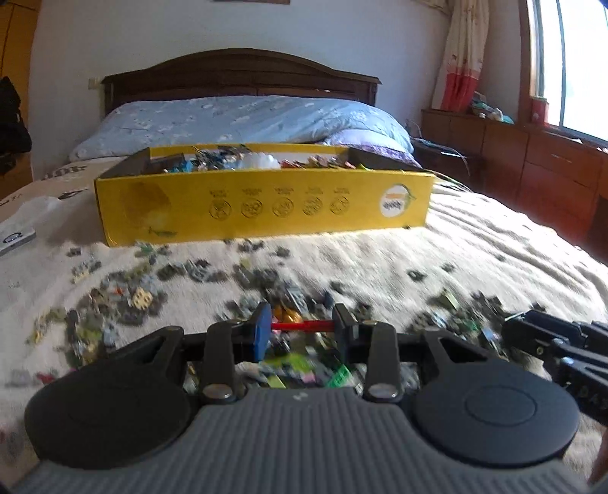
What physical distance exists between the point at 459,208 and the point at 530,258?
9.69 inches

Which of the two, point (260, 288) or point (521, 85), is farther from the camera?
point (521, 85)

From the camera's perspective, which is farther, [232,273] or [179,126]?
[179,126]

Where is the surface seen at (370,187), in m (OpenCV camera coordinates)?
(0.099, -0.078, 0.398)

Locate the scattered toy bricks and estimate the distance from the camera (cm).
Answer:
(198, 281), 26.7 cm

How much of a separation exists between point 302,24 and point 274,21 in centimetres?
21.1

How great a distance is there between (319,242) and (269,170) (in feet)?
0.37

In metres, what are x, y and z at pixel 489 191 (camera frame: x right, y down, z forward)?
(1.201, -0.315, 1.507)

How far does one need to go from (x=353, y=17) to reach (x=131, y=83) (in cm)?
179.6

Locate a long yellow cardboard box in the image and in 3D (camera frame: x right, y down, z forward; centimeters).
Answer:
(265, 205), at (-4.7, -4.6, 36.4)

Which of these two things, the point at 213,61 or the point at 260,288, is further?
the point at 213,61

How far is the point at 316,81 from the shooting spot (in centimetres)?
188.8

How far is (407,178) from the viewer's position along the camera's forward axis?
412 millimetres

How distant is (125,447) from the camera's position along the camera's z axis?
1.39 inches

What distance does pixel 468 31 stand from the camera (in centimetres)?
156.3

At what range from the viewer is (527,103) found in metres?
1.42

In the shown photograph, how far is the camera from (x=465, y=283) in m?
0.29

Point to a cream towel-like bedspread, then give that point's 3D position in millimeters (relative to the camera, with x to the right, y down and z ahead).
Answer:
(474,258), at (249, 26, 354)

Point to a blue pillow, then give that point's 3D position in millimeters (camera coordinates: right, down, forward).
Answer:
[243, 121], at (-312, -636, 1398)

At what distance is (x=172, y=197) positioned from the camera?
0.32 m

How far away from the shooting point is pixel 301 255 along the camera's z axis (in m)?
0.34

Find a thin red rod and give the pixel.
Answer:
(304, 325)
